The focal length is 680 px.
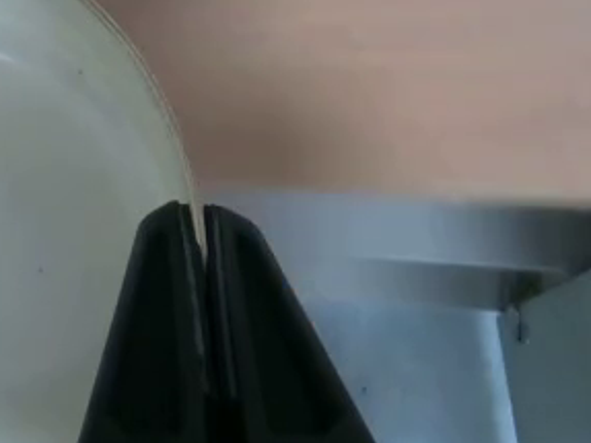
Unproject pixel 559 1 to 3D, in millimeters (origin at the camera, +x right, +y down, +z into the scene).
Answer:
(86, -74, 251)

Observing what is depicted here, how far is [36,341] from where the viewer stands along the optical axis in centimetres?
14.7

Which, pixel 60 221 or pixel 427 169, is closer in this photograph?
pixel 60 221

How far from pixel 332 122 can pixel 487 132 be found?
5.0cm

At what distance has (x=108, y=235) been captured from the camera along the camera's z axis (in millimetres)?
146

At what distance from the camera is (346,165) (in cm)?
24.1

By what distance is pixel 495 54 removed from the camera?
248mm

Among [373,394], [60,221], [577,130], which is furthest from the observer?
[373,394]

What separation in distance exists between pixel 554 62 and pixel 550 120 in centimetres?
2.1

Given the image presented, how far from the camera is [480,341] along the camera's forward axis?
0.935 meters

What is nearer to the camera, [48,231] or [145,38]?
[48,231]

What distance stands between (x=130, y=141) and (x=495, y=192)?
13.3cm

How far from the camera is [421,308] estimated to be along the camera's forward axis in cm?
84.3

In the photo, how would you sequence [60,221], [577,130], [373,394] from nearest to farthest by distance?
1. [60,221]
2. [577,130]
3. [373,394]

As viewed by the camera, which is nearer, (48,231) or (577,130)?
(48,231)

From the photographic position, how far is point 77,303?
5.78 inches

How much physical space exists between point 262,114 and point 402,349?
0.746 meters

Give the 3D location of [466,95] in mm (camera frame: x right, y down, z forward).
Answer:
(55, -42, 244)

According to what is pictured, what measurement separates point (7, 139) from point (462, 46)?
163 mm

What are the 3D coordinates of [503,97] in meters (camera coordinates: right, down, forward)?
(0.066, -0.041, 0.243)

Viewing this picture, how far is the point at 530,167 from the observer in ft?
0.771

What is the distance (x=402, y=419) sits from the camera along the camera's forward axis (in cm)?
93.6

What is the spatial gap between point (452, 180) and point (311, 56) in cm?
6.7
